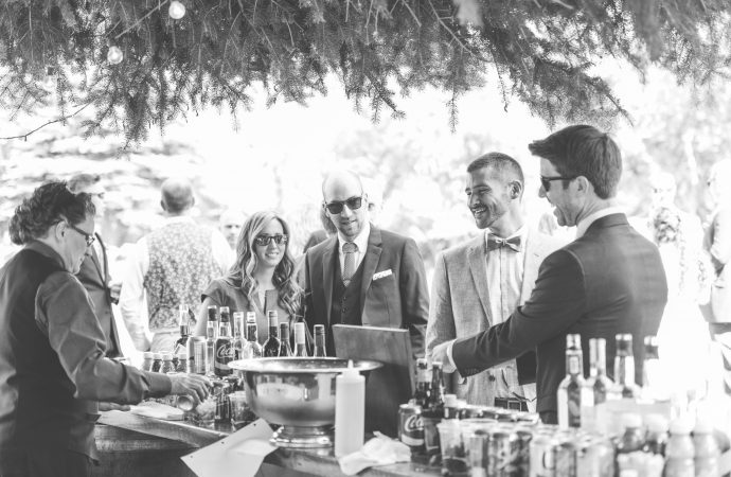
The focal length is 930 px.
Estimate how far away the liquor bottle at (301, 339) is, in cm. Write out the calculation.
Endpoints: (300, 322), (301, 357)
True span ≈ 13.5 cm
Span in pixels = √((301 - 300)² + (357 - 322)²) = 35 px
Distance = focal length · true span / span in pixels = 930 · 13.5 / 35 = 358.7 cm
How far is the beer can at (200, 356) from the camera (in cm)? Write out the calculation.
Endpoints: (199, 338), (199, 374)
True span ≈ 15.7 cm
Span in pixels = 374 - 338 = 36 px
Distance = focal length · true span / span in pixels = 930 · 15.7 / 36 = 405.6 cm
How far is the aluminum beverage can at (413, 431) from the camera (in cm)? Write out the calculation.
Endpoints: (409, 401), (412, 454)
True span ≈ 16.2 cm
Span in pixels = √((412 - 409)² + (454 - 401)²) = 53 px
Distance = focal length · true span / span in pixels = 930 · 16.2 / 53 = 284.3 cm
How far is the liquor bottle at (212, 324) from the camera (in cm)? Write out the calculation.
Endpoints: (213, 305), (211, 339)
True span ≈ 14.6 cm
Span in pixels = √((213 - 211)² + (339 - 305)²) = 34 px
Distance = focal length · true span / span in pixels = 930 · 14.6 / 34 = 399.4 cm
